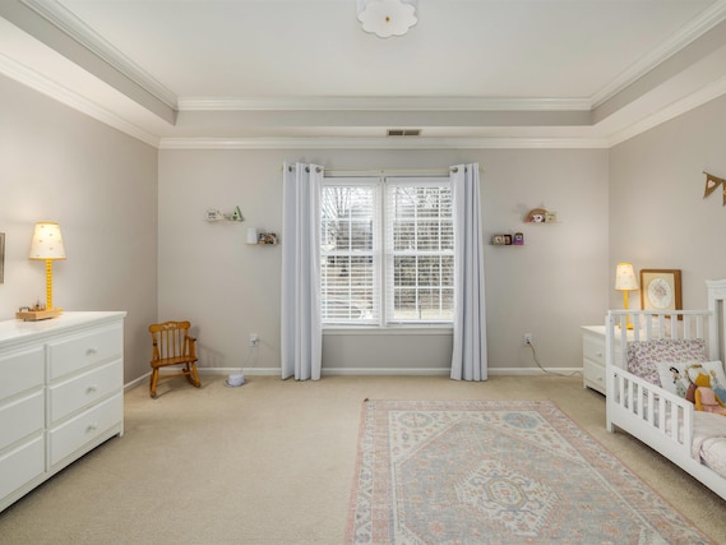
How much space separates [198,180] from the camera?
13.3ft

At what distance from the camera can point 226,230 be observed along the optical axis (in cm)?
406

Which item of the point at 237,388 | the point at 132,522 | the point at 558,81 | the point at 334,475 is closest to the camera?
the point at 132,522

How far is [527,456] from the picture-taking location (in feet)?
7.56

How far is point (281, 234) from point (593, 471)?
3343 mm

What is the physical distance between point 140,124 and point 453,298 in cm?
358

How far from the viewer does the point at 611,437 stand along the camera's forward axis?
2540 millimetres

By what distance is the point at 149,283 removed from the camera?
3.98 metres

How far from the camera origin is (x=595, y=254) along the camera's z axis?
3933 mm

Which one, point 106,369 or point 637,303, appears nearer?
point 106,369

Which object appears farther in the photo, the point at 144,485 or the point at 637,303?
the point at 637,303

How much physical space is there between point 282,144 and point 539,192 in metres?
2.83

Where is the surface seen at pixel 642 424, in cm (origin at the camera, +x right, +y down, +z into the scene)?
(180, 97, 229)

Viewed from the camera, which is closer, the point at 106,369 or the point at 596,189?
the point at 106,369

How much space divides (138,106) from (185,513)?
3.11m

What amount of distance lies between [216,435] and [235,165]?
107 inches

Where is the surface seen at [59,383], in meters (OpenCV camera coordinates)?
(-1.74, 0.64, 2.18)

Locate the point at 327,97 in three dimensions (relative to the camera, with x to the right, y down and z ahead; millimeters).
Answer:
(-327, -1632, 3442)

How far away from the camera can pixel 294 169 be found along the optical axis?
395cm

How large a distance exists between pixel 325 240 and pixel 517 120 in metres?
2.29

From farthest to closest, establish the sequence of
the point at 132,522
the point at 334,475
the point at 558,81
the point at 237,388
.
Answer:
1. the point at 237,388
2. the point at 558,81
3. the point at 334,475
4. the point at 132,522

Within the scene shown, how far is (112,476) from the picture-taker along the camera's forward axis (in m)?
2.22

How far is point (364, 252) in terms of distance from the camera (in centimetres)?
405
